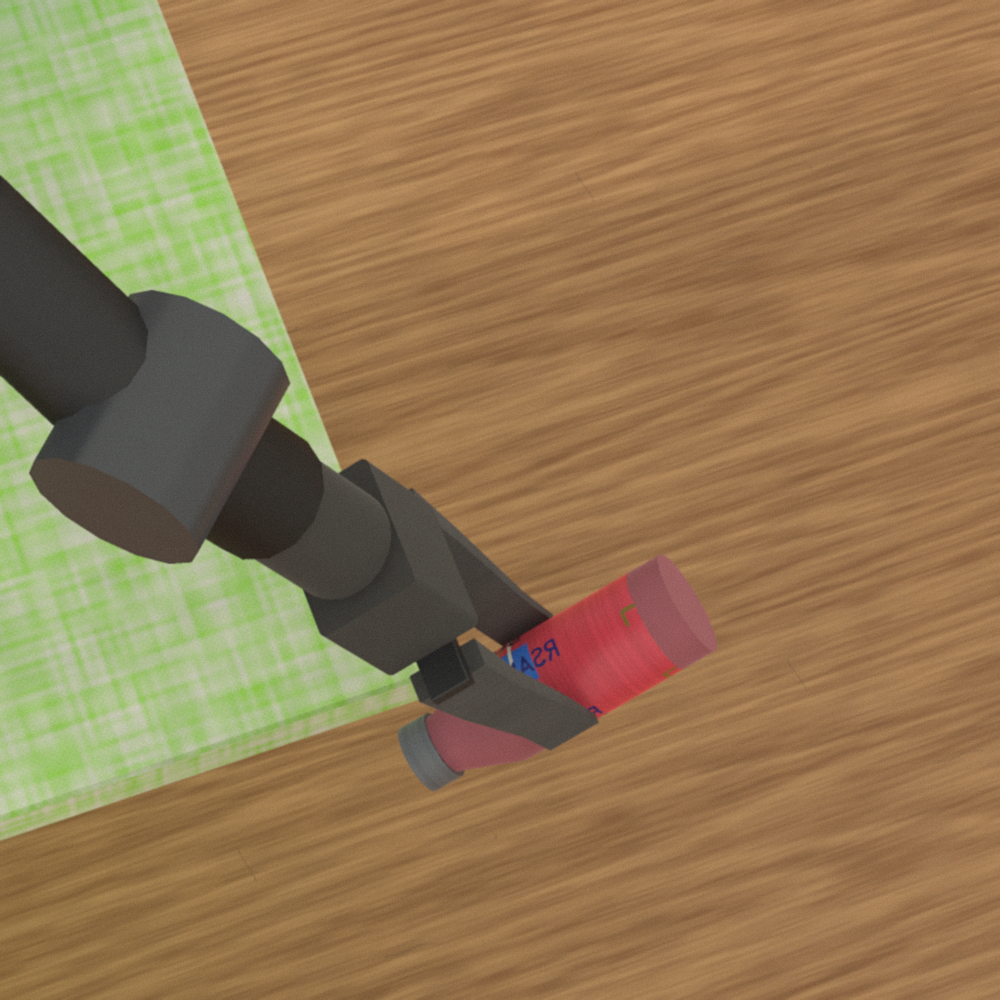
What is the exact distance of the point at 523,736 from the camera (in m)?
1.364

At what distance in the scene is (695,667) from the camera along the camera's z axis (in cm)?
226.8

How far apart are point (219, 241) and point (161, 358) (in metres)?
0.465

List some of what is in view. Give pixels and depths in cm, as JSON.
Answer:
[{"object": "bottle", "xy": [579, 665], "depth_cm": 137.3}]

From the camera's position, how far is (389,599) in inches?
48.54

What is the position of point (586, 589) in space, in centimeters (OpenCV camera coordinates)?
(5.8, 6.0, 228.5)

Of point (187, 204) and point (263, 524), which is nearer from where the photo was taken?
point (263, 524)

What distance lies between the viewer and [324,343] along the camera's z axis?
7.687 feet

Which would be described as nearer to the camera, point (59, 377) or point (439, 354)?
point (59, 377)

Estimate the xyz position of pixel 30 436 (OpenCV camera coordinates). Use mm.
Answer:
(-211, -29, 1531)

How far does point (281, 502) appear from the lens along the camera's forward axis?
1.167 m

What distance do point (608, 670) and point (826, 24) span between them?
3.897ft

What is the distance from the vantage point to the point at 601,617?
1373mm

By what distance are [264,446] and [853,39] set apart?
139.0 cm

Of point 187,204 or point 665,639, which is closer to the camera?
point 665,639

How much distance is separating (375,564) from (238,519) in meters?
0.085

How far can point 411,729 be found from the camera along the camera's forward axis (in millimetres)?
1406

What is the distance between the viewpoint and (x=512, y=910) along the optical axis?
2195mm
